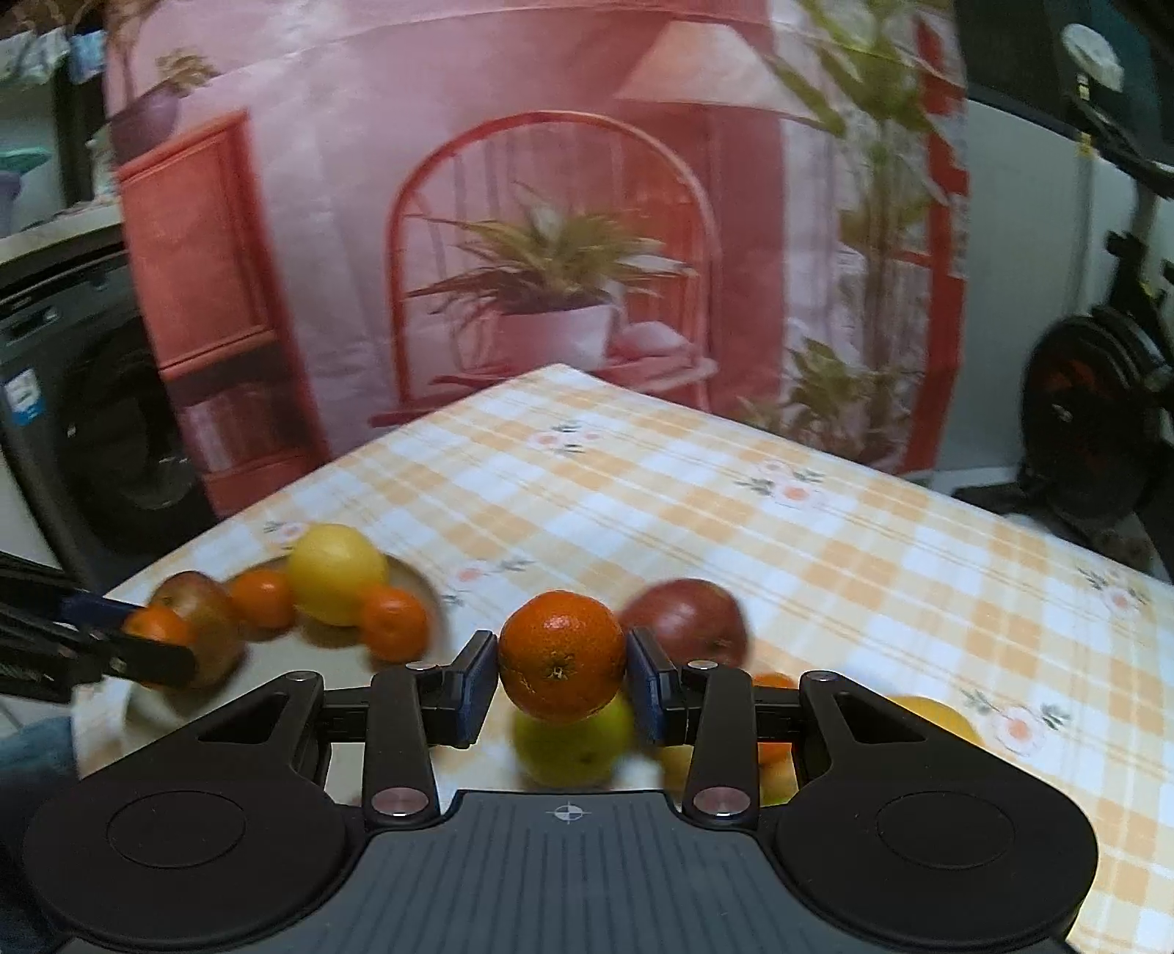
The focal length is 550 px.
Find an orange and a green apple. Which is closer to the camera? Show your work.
Orange: pixel (560, 650), depth: about 13.0 cm
Green apple: pixel (580, 753), depth: about 18.5 cm
Compare the depths: 13.0 < 18.5
Closer: orange
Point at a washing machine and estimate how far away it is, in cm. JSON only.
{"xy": [95, 455], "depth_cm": 73.5}
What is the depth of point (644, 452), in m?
0.43
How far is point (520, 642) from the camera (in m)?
0.13
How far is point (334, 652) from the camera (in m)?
0.28
